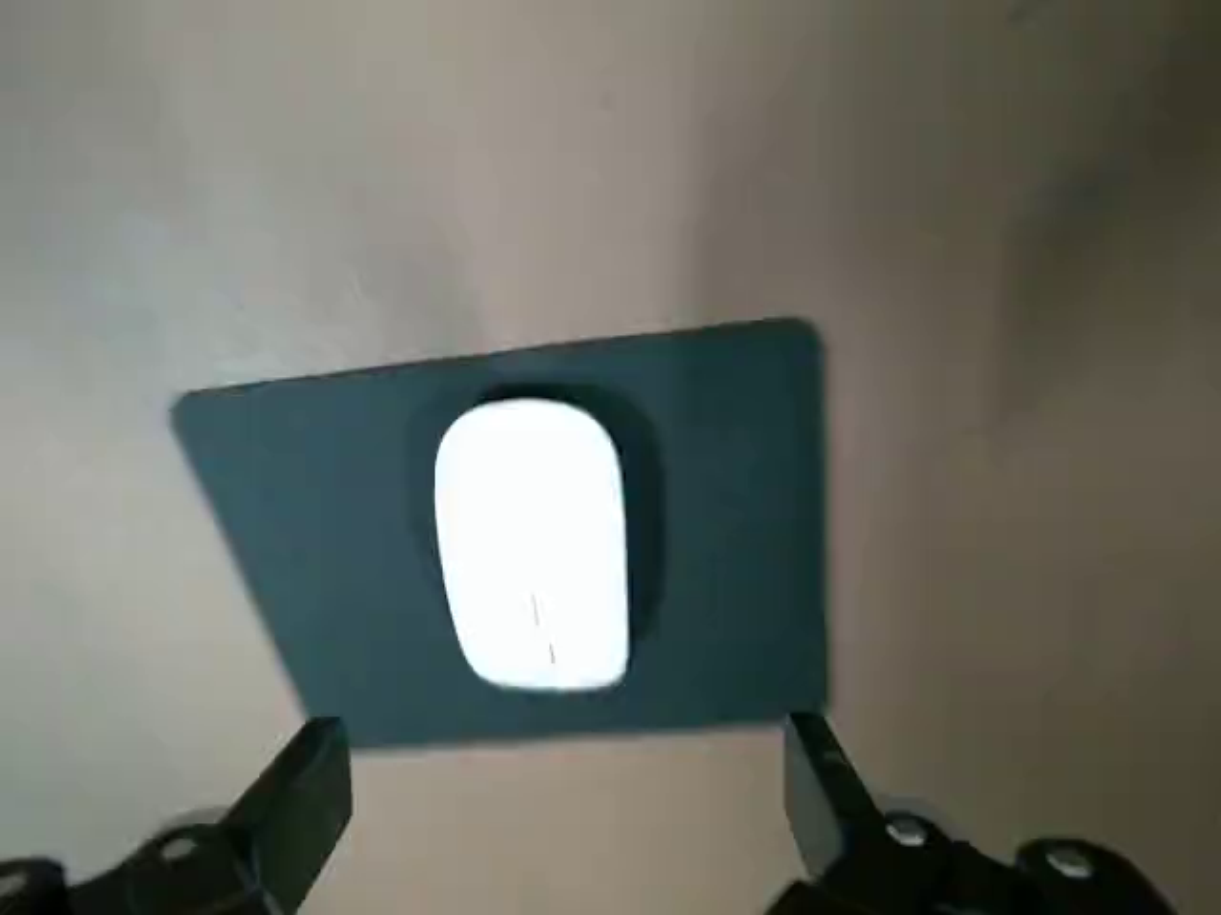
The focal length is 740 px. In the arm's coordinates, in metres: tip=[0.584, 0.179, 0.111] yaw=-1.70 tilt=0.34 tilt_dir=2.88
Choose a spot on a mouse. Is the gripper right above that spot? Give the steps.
Mouse: at (535, 538)
Spot straight below the gripper: (598, 513)
Error right in the picture ≈ -0.021 m
Error up in the picture ≈ -0.010 m
Picture right, in the arm's axes = (cos(yaw), sin(yaw)) = (cos(-1.70), sin(-1.70)) = (-0.129, -0.992)
Picture up, in the arm's axes = (-sin(yaw), cos(yaw)) = (0.992, -0.129)
Move = error right × picture right + error up × picture up = -0.021 × (-0.129, -0.992) + (-0.010) × (0.992, -0.129) = (-0.007, 0.022) m
New position = tip + move = (0.584, 0.179) + (-0.007, 0.022) = (0.577, 0.201) m
Length of the move = √((-0.007)² + 0.022²) = 0.023 m
Lined up (within 0.02 m)? 0.023 ≥ 0.02, so no
